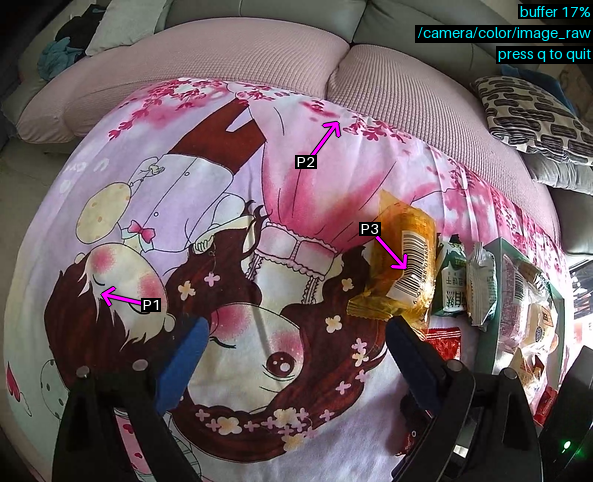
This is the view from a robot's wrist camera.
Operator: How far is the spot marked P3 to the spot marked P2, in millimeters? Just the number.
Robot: 188
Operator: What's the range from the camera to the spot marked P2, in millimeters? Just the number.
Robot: 231
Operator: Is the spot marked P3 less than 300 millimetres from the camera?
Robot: Yep.
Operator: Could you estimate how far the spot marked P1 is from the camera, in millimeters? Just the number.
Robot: 130
